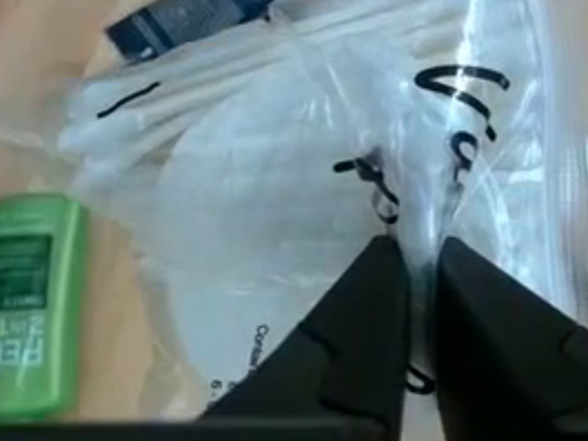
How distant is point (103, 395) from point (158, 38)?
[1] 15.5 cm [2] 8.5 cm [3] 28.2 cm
[1]
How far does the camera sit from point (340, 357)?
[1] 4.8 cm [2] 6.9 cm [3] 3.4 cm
[2]
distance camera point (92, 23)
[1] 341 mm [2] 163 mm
[1]
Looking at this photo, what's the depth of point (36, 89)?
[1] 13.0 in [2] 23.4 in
[1]
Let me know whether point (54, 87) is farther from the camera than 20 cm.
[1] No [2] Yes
[2]
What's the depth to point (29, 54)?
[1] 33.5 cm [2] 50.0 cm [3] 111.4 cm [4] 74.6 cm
[1]
